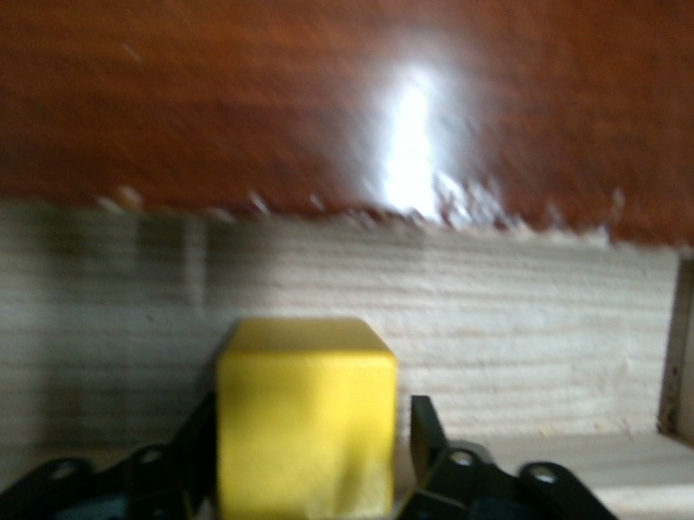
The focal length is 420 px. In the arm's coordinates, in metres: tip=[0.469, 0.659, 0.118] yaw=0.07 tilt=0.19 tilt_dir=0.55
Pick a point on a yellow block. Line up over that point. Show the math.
Yellow block: at (307, 418)
Spot straight below the gripper: (322, 414)
Gap right in the image ≈ -0.009 m
Gap up in the image ≈ 0.016 m
Image right, in the arm's axes = (cos(yaw), sin(yaw)) = (cos(0.07), sin(0.07)) = (0.998, 0.070)
Image up, in the arm's axes = (-sin(yaw), cos(yaw)) = (-0.070, 0.998)
Move = gap right × image right + gap up × image up = -0.009 × (0.998, 0.070) + 0.016 × (-0.070, 0.998) = (-0.010, 0.015) m
Goal = tip + move = (0.469, 0.659) + (-0.010, 0.015) = (0.459, 0.674) m
Distance to move = √((-0.010)² + 0.015²) = 0.018 m
Lined up already (within 0.02 m)? 0.018 < 0.02, so yes
